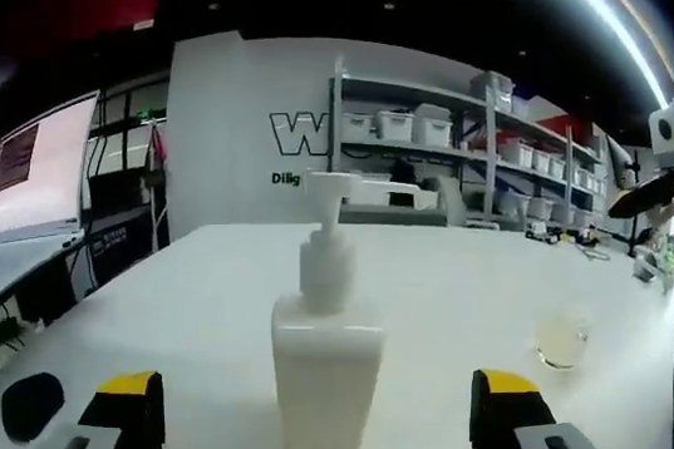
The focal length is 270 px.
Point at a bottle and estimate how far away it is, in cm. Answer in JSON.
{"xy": [326, 331], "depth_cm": 12.6}
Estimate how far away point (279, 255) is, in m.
0.661
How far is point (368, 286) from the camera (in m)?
0.475
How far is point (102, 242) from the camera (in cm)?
158.7
